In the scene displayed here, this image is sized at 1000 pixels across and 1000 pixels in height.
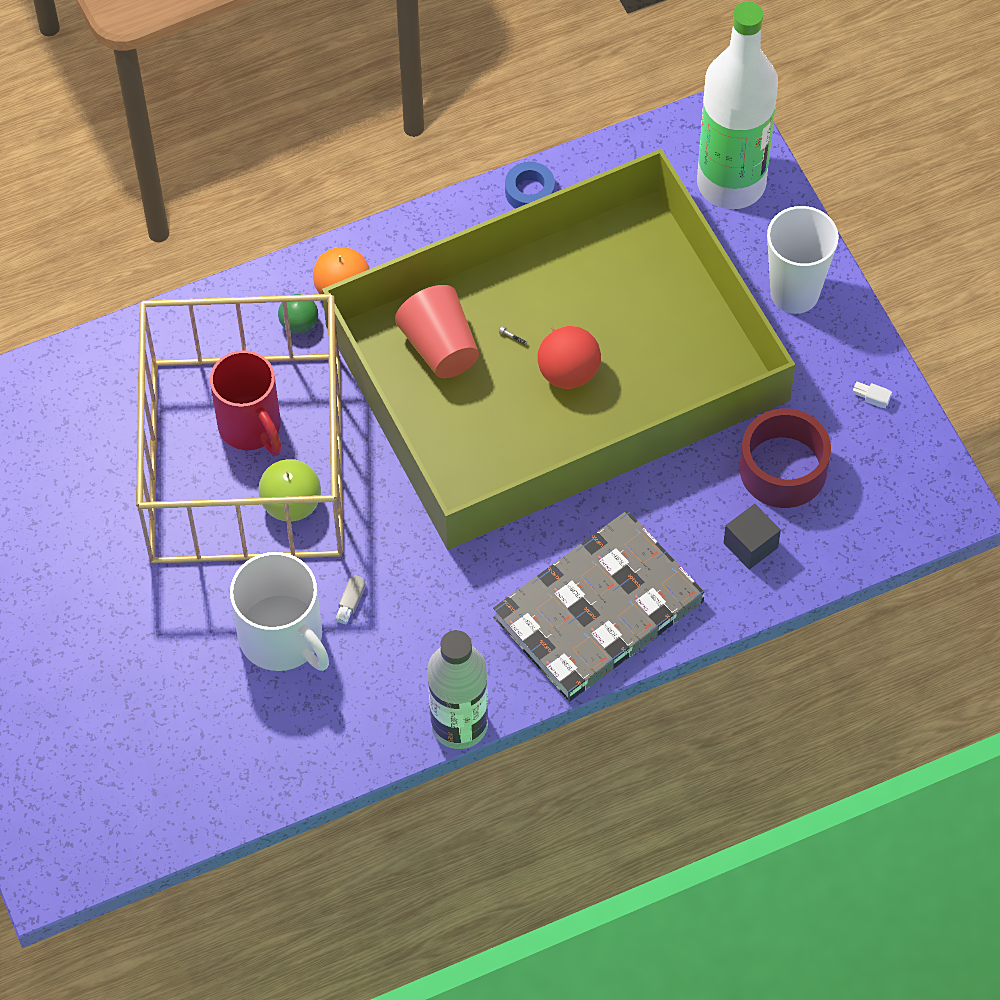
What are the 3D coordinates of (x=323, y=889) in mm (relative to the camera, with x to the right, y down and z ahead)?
(-213, 469, 3870)

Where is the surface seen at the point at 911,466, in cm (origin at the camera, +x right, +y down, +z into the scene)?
(42.8, -3.5, 334.4)

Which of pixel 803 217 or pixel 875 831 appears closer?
pixel 875 831

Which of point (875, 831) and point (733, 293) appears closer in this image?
point (875, 831)

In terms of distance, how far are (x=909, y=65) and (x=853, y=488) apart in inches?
49.83

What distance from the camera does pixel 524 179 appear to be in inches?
138.33

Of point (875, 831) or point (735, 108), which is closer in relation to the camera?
point (875, 831)

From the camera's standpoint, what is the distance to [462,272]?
136.10 inches

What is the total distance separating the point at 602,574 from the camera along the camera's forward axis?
3.262m

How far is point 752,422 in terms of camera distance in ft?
10.877

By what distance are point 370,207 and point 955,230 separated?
786mm

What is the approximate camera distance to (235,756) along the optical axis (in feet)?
10.481

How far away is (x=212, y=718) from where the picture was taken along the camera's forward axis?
10.546 ft

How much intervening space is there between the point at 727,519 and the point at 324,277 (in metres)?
0.499

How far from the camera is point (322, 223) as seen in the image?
4.320 metres

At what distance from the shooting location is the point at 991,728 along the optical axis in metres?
3.964

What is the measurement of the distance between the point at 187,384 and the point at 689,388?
53.0 centimetres

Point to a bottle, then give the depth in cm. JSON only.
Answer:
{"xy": [458, 692], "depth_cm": 308.2}
